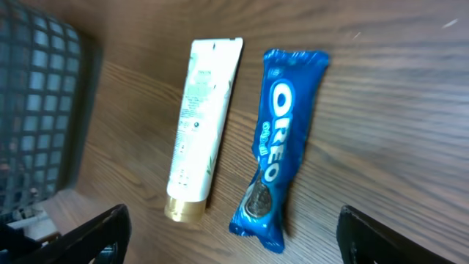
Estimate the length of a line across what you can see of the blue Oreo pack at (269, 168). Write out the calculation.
True span ≈ 17.6 cm
Edges: (254, 235), (297, 52)
Apparent span = √((297 − 254)² + (235 − 52)²) = 188 px
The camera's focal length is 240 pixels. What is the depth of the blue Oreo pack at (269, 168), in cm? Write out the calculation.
Depth = focal length × true span ÷ apparent span = 240 × 17.6 ÷ 188 = 22.5 cm
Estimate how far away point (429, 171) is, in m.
0.179
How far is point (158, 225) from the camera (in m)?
0.355
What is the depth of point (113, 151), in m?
0.423
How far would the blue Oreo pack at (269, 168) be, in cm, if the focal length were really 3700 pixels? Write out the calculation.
Depth = focal length × true span ÷ apparent span = 3700 × 17.6 ÷ 188 = 346.4 cm
